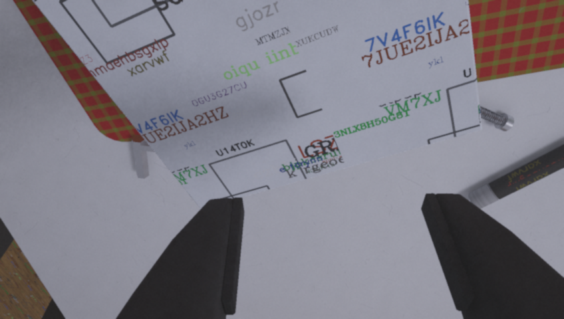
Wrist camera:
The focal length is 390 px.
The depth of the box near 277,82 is 13 centimeters.
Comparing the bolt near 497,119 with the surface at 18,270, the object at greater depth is the surface at 18,270.
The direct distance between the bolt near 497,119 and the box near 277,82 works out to 15 centimeters.
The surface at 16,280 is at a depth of 178 centimeters.
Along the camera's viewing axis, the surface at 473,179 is 25 centimeters out.
